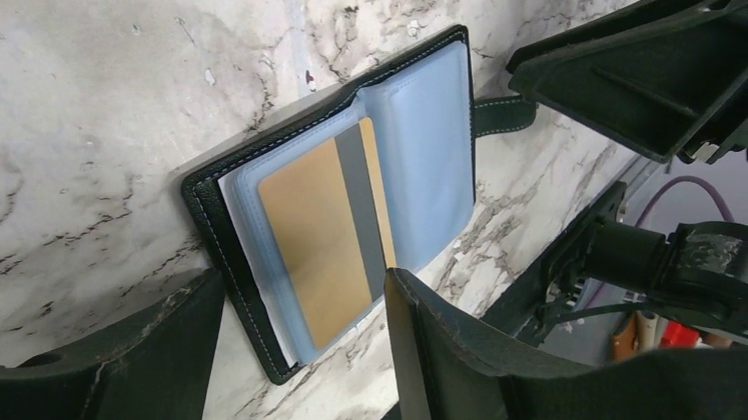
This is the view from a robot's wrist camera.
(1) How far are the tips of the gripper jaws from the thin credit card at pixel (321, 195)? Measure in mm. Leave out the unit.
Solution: 32
